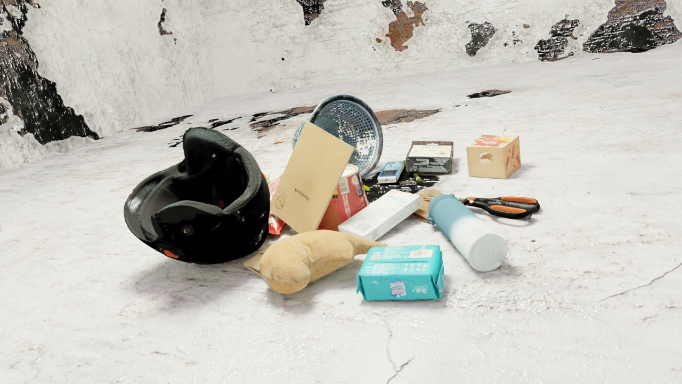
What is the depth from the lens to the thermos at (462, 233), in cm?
84.6
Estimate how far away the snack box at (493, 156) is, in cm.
114.8
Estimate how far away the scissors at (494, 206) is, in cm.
97.4
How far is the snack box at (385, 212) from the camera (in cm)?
97.1
